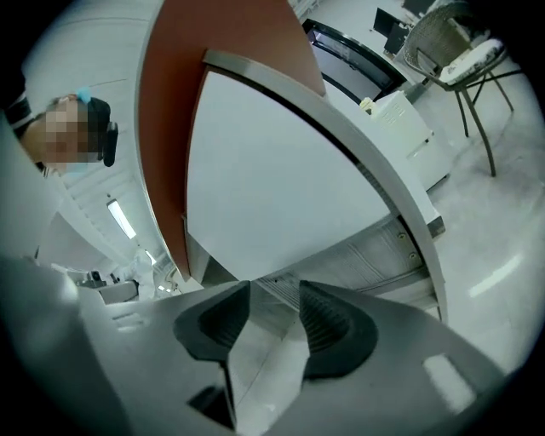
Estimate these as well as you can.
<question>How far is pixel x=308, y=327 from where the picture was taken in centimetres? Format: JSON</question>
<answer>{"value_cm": 7.9}</answer>
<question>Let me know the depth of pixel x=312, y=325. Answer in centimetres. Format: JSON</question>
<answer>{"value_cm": 7.6}</answer>
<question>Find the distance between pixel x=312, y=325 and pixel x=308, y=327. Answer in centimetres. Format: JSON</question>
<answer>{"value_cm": 0.6}</answer>
